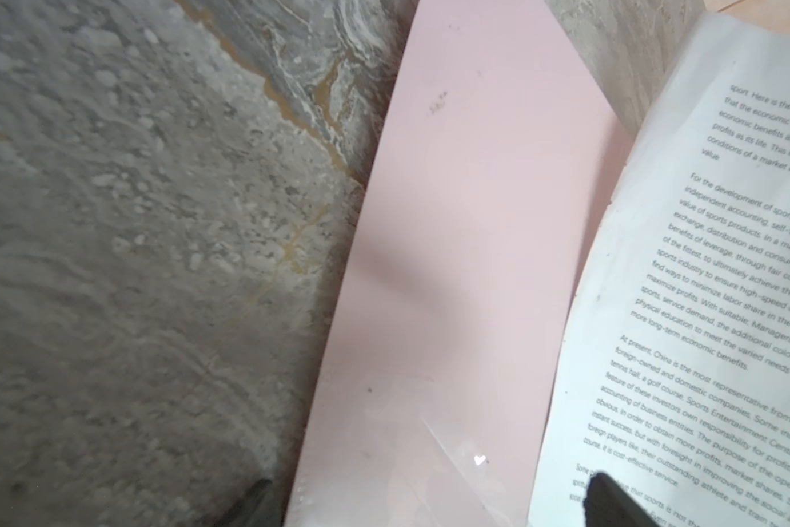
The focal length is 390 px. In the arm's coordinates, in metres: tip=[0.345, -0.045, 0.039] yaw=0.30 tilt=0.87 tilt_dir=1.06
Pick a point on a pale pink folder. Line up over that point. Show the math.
Pale pink folder: at (505, 144)
Where the gripper would land: (369, 467)
Offset right in the picture ≈ 0.058 m
Offset up in the picture ≈ 0.107 m
Picture right, in the arm's axes = (cos(yaw), sin(yaw)) = (cos(0.30), sin(0.30)) = (0.955, 0.296)
Picture up, in the arm's axes = (-sin(yaw), cos(yaw)) = (-0.296, 0.955)
Move = offset right × picture right + offset up × picture up = 0.058 × (0.955, 0.296) + 0.107 × (-0.296, 0.955) = (0.024, 0.119) m
Goal = tip + move = (0.345, -0.045) + (0.024, 0.119) = (0.369, 0.074) m
Length of the move = √(0.024² + 0.119²) = 0.121 m
Lined up already (within 0.02 m)? 0.121 ≥ 0.02, so no
